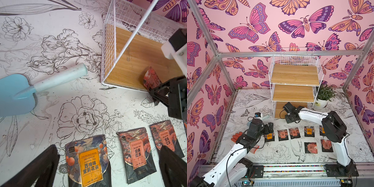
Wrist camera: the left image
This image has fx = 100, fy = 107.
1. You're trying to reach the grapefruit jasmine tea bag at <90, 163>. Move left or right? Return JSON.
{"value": "left"}
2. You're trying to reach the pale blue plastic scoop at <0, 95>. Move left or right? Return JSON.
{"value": "left"}
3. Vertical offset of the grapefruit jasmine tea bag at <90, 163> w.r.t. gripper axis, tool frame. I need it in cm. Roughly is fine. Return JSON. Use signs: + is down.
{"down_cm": 10}
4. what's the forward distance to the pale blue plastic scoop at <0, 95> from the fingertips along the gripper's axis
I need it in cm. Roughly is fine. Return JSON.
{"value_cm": 9}
